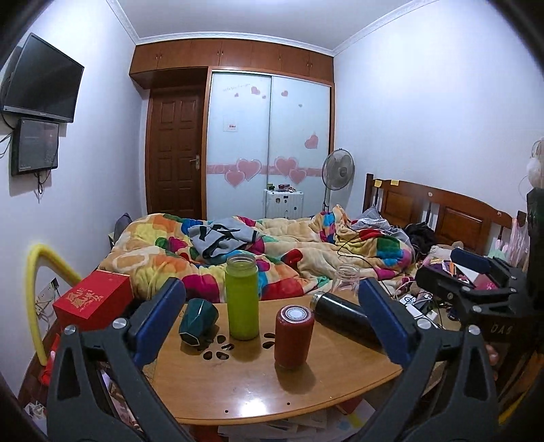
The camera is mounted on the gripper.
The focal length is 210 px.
what's the real distance point (169, 180) to point (394, 251)
9.2 feet.

In this picture, how far from the camera is point (380, 81)?
4.8 feet.

What is the distance between the camera and point (177, 235)?
3.7 feet.

I need to know: is point (334, 83) over 20 feet from the camera?
Nope.

What's the depth of point (394, 251) in this frame?
2.9 feet.

how far away is point (320, 53) from the camera in this shot
6.8 feet.

Is point (169, 180) located more distant from the camera compared to point (374, 247)?
Yep.

how far apart point (374, 247) and point (320, 53)
8.5 feet.

